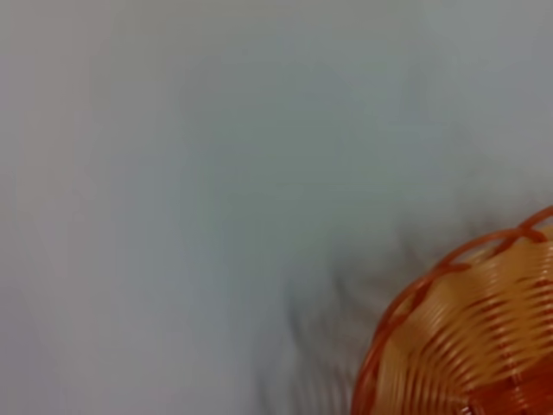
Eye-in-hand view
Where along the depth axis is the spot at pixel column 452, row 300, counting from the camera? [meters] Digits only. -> 0.206
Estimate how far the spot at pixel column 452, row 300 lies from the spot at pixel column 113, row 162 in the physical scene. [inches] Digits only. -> 5.8
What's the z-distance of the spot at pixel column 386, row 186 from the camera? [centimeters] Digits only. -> 22.2
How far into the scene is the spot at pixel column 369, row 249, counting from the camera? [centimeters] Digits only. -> 21.9
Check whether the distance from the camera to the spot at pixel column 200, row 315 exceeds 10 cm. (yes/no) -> Yes
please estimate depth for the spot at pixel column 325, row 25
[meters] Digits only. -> 0.229
